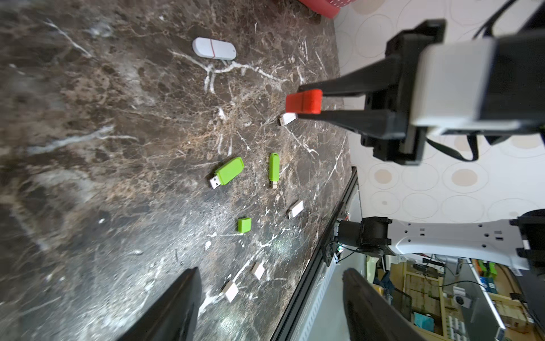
Question: If a level laser beam moves upward across the image from its bottom, which of the small white cap near x=258, y=270 or the green usb drive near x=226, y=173 does it cross first? Return JSON.
Answer: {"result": "the small white cap"}

Question: With image rows numbered from the top starting at zero, is the row number of the green usb drive larger than that of the small white cap near x=258, y=270? Return JSON.
Answer: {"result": "no"}

